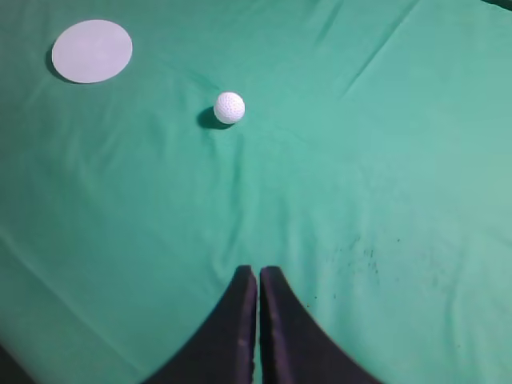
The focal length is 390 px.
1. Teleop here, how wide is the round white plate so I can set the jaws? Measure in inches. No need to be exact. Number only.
5
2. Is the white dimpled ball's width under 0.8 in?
no
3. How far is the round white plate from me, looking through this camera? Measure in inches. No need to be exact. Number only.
24
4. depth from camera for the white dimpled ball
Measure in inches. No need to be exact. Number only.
19
